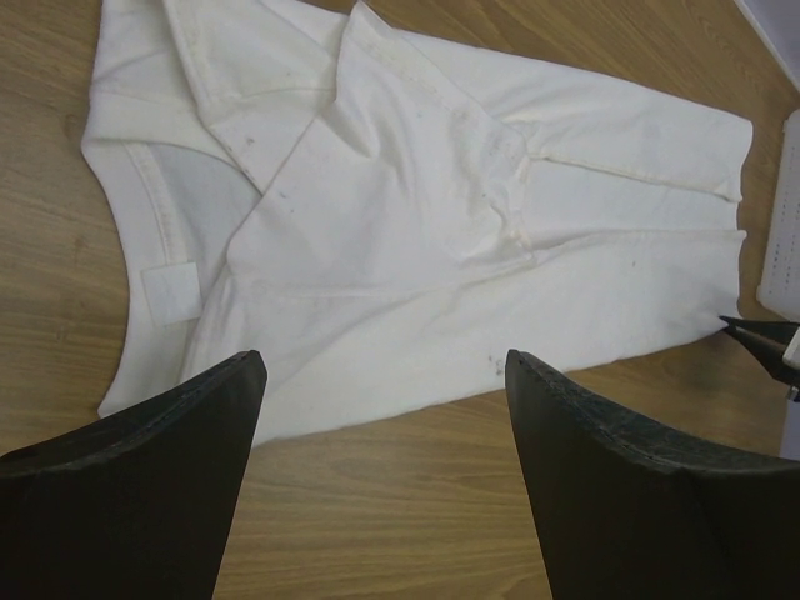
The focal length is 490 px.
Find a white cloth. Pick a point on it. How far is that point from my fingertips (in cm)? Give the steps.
Where the fingertips would meet: pixel (384, 360), depth ≈ 14.9 cm
White cloth: pixel (426, 205), depth ≈ 34.9 cm
Ahead = object depth − fingertip depth = 34.9 − 14.9 = 20.0 cm
Right of the fingertips ≈ 2.2 cm
Down from the fingertips ≈ -8.8 cm
Total distance = √(ahead² + right² + down²) = √(20.0² + 2.2² + (-8.8)²) = 22.0 cm
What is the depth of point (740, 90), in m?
0.600
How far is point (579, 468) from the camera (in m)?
0.088
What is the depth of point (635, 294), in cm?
49.2
